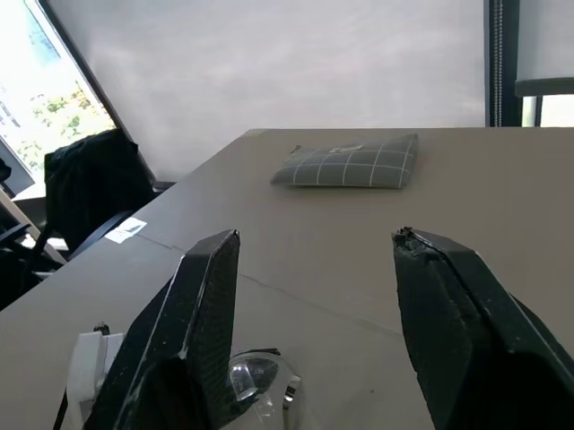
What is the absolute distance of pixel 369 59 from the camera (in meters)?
0.79

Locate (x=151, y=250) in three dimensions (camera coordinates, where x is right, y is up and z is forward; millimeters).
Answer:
(-209, -57, 561)

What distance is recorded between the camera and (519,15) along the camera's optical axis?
0.56 metres

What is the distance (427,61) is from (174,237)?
60.1cm

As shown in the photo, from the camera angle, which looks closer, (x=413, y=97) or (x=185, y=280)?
(x=185, y=280)

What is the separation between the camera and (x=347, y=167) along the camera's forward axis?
49.9cm

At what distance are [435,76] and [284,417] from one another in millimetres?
705

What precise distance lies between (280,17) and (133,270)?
2.209 ft

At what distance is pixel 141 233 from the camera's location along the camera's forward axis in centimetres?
63.0

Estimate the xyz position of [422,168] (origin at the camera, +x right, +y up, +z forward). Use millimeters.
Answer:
(197, 64, 496)

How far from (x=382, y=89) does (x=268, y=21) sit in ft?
1.07

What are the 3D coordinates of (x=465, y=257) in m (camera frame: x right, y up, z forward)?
(0.038, -0.009, 0.073)

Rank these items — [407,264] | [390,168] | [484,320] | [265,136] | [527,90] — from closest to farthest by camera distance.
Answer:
1. [484,320]
2. [407,264]
3. [390,168]
4. [527,90]
5. [265,136]

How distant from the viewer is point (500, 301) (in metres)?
0.06

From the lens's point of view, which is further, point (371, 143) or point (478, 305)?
point (371, 143)

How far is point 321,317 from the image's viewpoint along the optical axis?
0.34 metres

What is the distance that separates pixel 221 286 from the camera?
0.264 ft

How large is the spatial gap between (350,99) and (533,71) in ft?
1.24

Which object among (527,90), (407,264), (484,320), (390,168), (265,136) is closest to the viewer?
(484,320)

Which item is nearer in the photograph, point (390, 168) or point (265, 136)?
point (390, 168)

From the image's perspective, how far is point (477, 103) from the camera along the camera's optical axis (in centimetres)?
70.7

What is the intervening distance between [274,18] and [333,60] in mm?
176

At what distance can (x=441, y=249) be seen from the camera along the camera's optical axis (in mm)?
77
